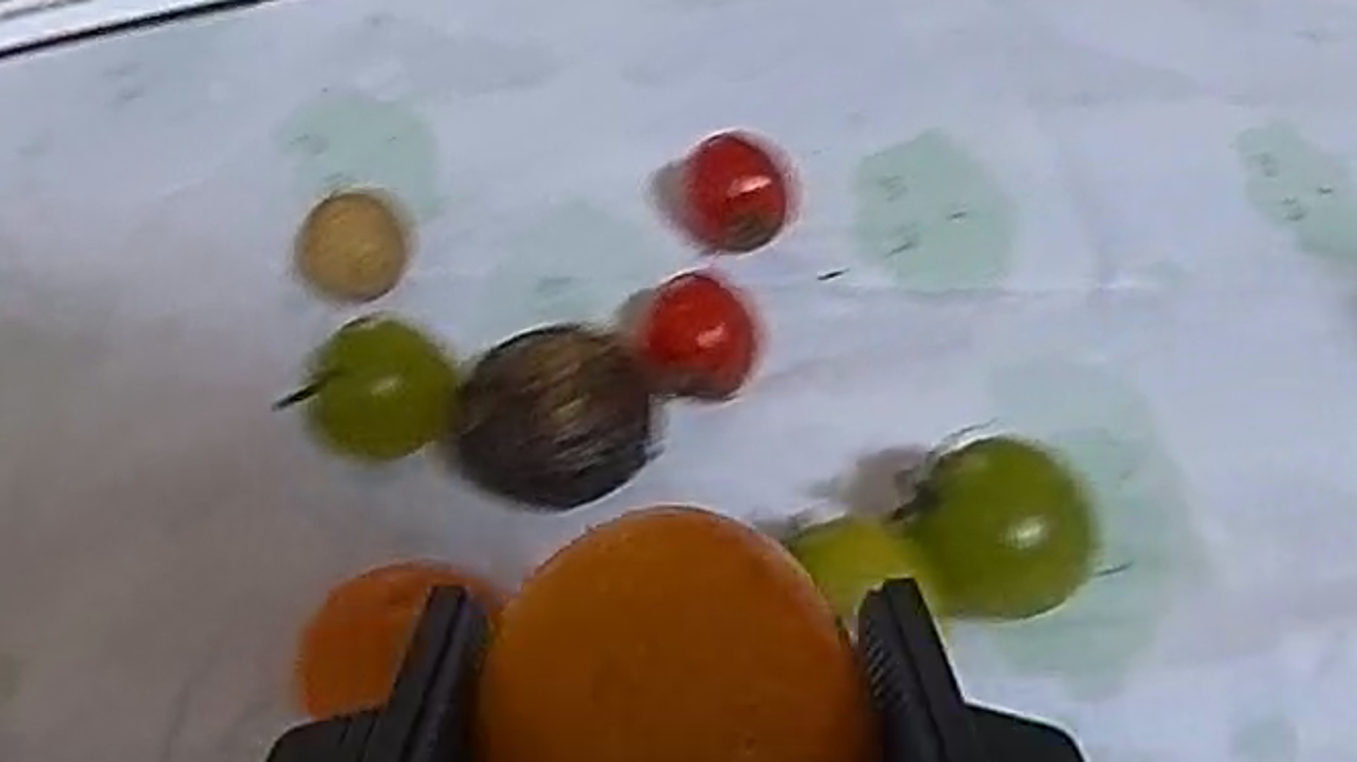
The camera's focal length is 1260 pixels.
Which is safer from a crop that removes the bottom part of the photo, the round orange citrus fruit at pixel (x=669, y=732) or the red tomato at pixel (x=704, y=336)? -> the red tomato
Putting the green tomato at pixel (x=998, y=511) into the spot the round orange citrus fruit at pixel (x=669, y=732) currently occupies means moving it which way in the image, right or left? -> left
Trimming the picture strip by strip from its top, does the green tomato at pixel (x=998, y=511) survive longer than the red tomato at pixel (x=704, y=336)? -> yes
If the arm adds an item to the right end of the row formed by the red tomato at pixel (x=704, y=336) and the green tomato at pixel (x=998, y=511), which one does it go next to, the green tomato at pixel (x=998, y=511) or the red tomato at pixel (x=704, y=336)? -> the green tomato
Would the dark wrinkled fruit at pixel (x=556, y=409) lead if the dark wrinkled fruit at pixel (x=556, y=409) and the round orange citrus fruit at pixel (x=669, y=732) got reeled in toward the camera together? -> no
